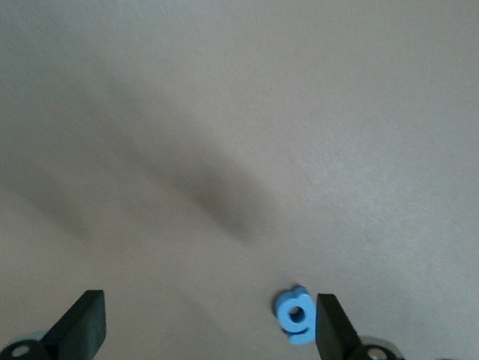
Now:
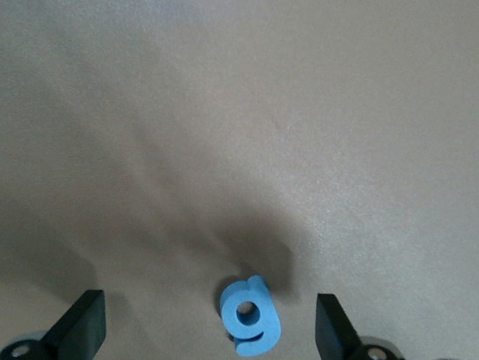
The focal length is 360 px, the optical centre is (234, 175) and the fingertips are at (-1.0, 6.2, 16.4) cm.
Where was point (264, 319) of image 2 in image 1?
[308, 318]
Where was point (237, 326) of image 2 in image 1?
[289, 323]
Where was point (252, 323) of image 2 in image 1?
[300, 321]
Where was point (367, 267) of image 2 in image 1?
[380, 270]
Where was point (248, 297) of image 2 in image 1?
[296, 303]
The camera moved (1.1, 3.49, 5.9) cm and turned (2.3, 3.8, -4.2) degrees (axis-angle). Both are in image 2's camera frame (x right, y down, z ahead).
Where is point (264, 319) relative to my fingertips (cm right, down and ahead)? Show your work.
Same point in image 1: (308, 318)
Lens distortion: small
Corrected for the turn = (308, 318) rotated by (-2.3, -3.8, 4.2) degrees = (273, 338)
Parallax in y = 338 - 319 = 19 px
Pixels from centre = 338 - 175 = 163 px
Depth = (focal length * move down - pixels from centre * move ahead) / parallax = (360 * 3.49 - 163 * 5.9) / 19 = (1256.4 - 961.7) / 19 = 294.7 / 19 = 15.5 cm
Right of the camera = (x - centre x) * depth / focal length = (264 - 234) * 15.5 / 360 = 1.3 cm
Down from the camera = (y - centre y) * depth / focal length = (319 - 175) * 15.5 / 360 = 6.2 cm
Offset = (right, down, depth) - fingertips = (1.3, 6.2, 15.5) - (-1.0, 6.2, 16.4) = (2.3, 0.0, -0.9) cm
Between the fingers? maybe
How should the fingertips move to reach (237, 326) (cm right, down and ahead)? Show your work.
Same point in image 1: (289, 323)
Lens distortion: small
Corrected for the turn = (289, 323) rotated by (-2.3, -3.8, 4.2) degrees = (254, 342)
Parallax in x = 254 - 237 = 17 px
Pixels from centre = 254 - 234 = 20 px
Depth = (focal length * move right - pixels from centre * move ahead) / parallax = (360 * 1.1 - 20 * 5.9) / 17 = (396 - 118) / 17 = 278 / 17 = 16.4 cm
Right of the camera = (x - centre x) * depth / focal length = (237 - 234) * 16.4 / 360 = 0.1 cm
Down from the camera = (y - centre y) * depth / focal length = (326 - 175) * 16.4 / 360 = 6.9 cm
Offset = (right, down, depth) - fingertips = (0.1, 6.9, 16.4) - (-1.0, 6.2, 16.4) = (1.1, 0.7, 0.0) cm
Between the fingers? yes
